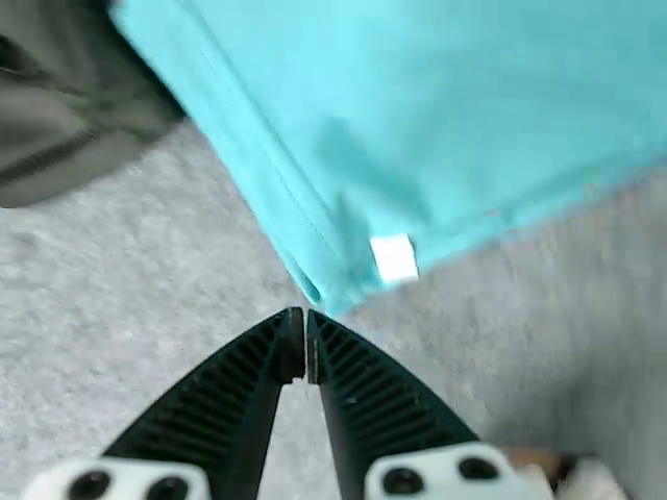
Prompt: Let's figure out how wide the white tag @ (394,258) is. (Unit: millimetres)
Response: 15 mm

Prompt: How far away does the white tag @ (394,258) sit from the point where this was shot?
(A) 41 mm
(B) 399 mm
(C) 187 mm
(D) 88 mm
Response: C

